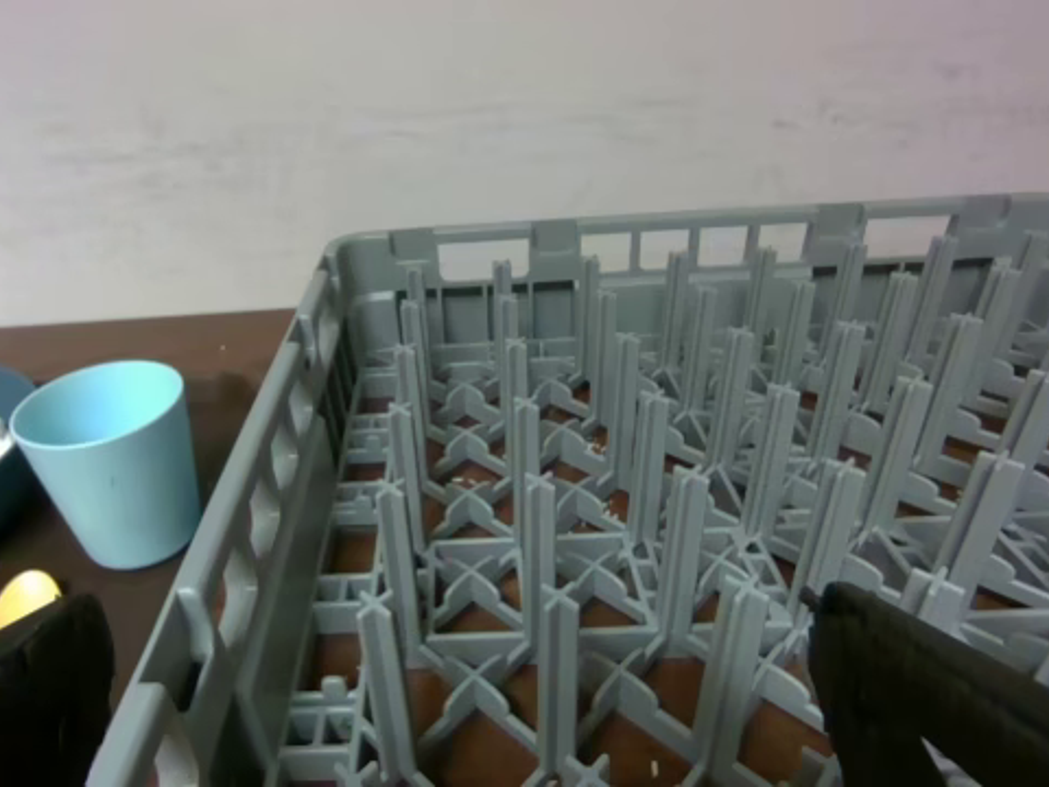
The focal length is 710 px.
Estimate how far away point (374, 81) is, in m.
0.533
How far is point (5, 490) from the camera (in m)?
0.362
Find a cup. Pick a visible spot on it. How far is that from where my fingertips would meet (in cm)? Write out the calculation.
Where the fingertips would meet: pixel (444, 650), depth ~ 9.5 cm
Cup: pixel (90, 405), depth ~ 35.5 cm
Forward = object depth - fingertip depth = 35.5 - 9.5 = 26.0 cm
Right of the fingertips ~ -17.8 cm
Down from the fingertips ~ -2.7 cm
Total distance = sqrt(forward**2 + right**2 + down**2) = sqrt(26.0**2 + (-17.8)**2 + (-2.7)**2) = 31.6 cm
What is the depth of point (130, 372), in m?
0.356
